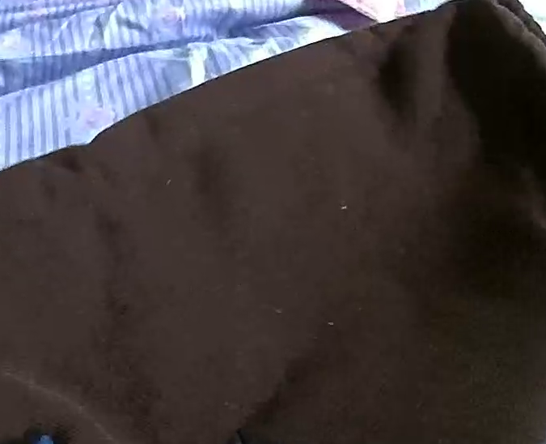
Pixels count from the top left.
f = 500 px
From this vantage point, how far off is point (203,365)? 13 cm
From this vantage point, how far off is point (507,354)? 15 cm
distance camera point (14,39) 29 cm
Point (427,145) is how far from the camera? 21 cm
